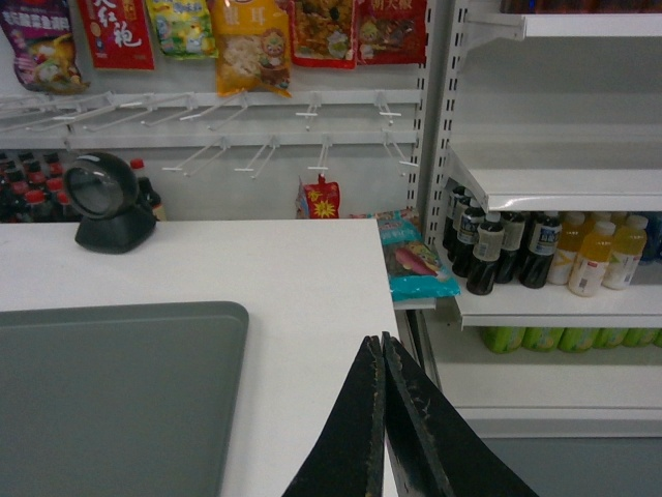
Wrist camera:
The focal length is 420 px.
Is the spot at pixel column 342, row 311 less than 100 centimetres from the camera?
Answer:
yep
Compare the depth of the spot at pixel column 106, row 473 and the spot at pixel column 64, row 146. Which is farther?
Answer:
the spot at pixel column 64, row 146
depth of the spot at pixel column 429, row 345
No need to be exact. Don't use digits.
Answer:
one hundred nineteen centimetres
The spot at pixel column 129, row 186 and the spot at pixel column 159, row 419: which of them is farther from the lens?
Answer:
the spot at pixel column 129, row 186
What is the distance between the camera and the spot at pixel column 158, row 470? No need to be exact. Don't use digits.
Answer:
thirty-two centimetres
